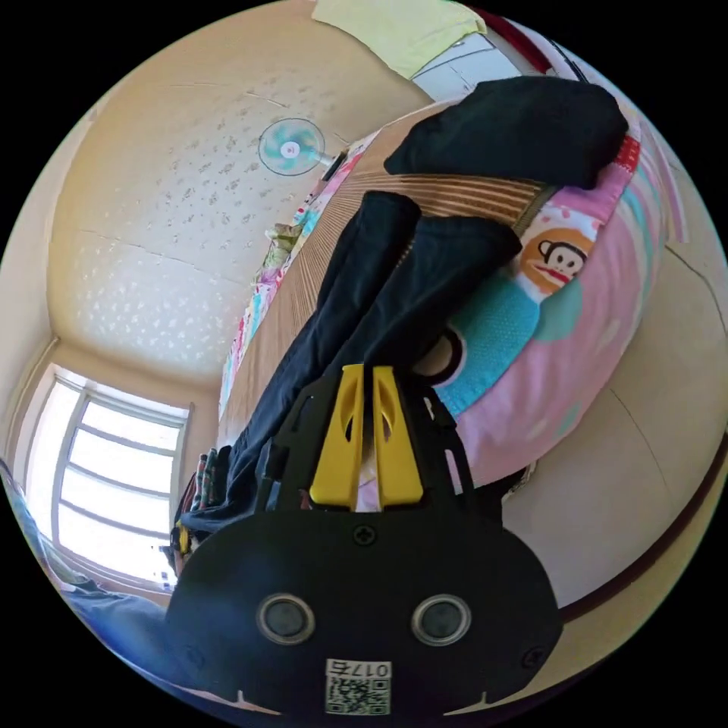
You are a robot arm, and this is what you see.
**Question:** Between the spot at pixel x=530, y=374 and the spot at pixel x=380, y=207, which is at greater depth?
**Answer:** the spot at pixel x=380, y=207

**Question:** Which one is less deep in the scene, the spot at pixel x=228, y=448 or the ribbed mat near x=470, y=193?
**Answer:** the ribbed mat near x=470, y=193

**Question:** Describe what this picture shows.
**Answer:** A fisheye view shows a black gripper with yellow fingers over a bed with dark clothing, a brown striped mat and a pink fabric with a cartoon monkey, in a room with a fan and a bright window.

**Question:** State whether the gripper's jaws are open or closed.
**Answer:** The gripper's jaws are nearly closed, with only a narrow gap between them.

**Question:** Depth estimate for the spot at pixel x=205, y=290, please.
**Answer:** 136.9 cm

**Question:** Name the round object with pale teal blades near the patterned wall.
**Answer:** It is an electric fan.

